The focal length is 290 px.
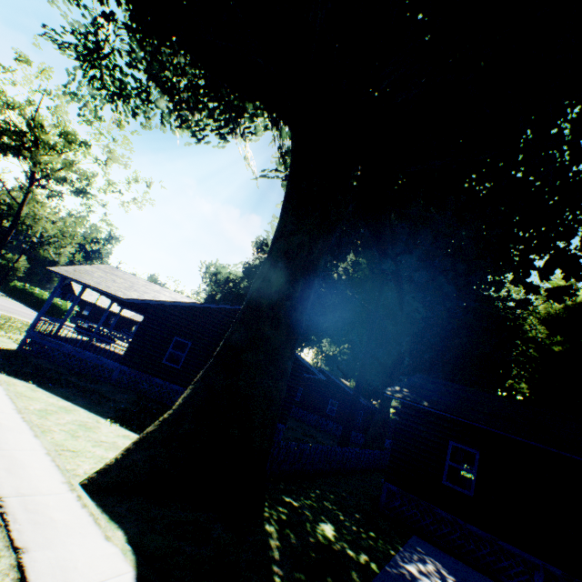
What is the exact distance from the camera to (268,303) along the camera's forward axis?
8.82 meters

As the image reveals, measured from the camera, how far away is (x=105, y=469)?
20.0 feet

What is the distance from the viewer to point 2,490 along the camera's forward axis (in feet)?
15.8

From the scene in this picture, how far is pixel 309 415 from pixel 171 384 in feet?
71.4

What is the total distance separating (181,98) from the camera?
24.3m

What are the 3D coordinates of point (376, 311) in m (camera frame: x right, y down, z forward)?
(5.83, 1.39, 19.75)

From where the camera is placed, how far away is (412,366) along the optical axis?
2712 centimetres

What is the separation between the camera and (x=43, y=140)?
23500 millimetres

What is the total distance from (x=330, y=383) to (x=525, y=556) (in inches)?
1037

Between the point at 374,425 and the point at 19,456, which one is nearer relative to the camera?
the point at 19,456

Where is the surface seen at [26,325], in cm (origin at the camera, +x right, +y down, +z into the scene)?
(-2331, 301, 2567)

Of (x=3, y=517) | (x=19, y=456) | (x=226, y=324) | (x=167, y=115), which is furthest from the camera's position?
(x=167, y=115)

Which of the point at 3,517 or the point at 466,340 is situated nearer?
the point at 3,517

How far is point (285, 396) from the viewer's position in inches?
700

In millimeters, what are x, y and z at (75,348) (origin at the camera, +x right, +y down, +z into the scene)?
(-11710, 3144, 15844)

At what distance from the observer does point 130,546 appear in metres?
4.69

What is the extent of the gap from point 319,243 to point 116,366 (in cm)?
1364

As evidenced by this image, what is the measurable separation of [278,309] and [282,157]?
48.6ft

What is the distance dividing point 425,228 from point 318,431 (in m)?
24.5

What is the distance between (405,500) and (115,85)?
31.2 metres

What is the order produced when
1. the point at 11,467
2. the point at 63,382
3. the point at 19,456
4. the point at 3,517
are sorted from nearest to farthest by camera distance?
the point at 3,517
the point at 11,467
the point at 19,456
the point at 63,382

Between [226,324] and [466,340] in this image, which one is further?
[466,340]

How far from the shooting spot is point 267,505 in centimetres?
839
